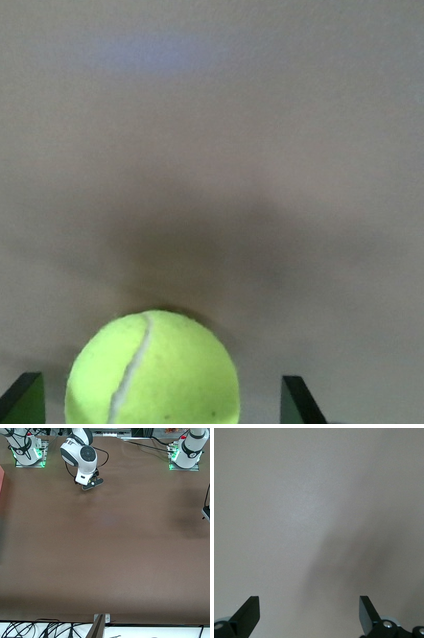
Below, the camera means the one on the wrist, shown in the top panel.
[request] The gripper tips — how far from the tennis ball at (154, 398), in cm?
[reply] That's about 2.0 centimetres.
